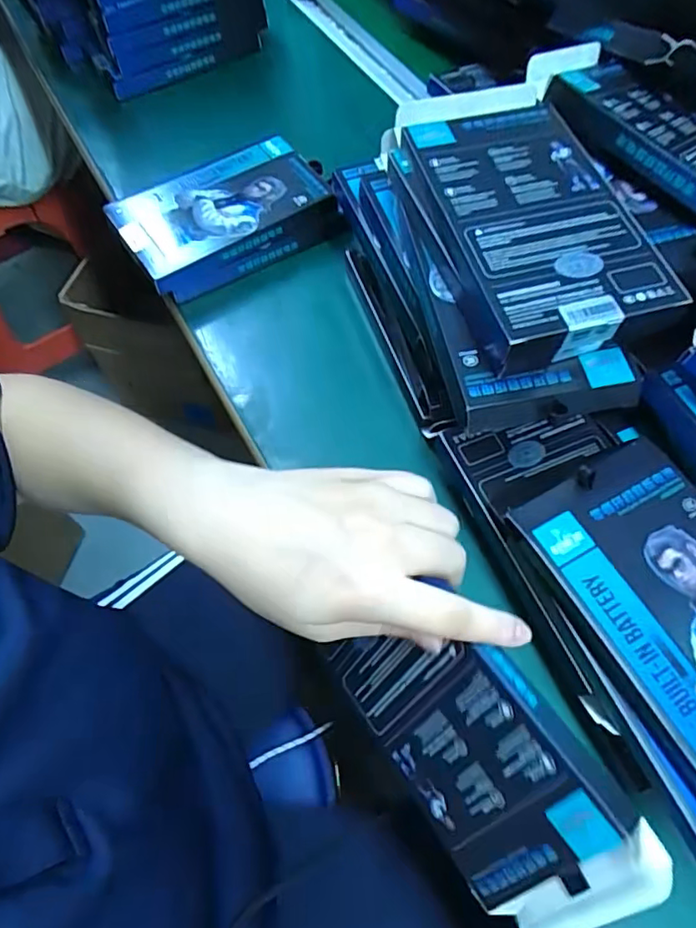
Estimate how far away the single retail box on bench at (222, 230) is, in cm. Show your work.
Opposite edges: (136, 261), (323, 180)
True size ≈ 17.2 cm
Size in the image = √((323 - 136)² + (261 - 180)²) = 204 px
Focal length ≈ 570 px
Depth = focal length × true size / size in the image = 570 × 17.2 / 204 = 48.1 cm
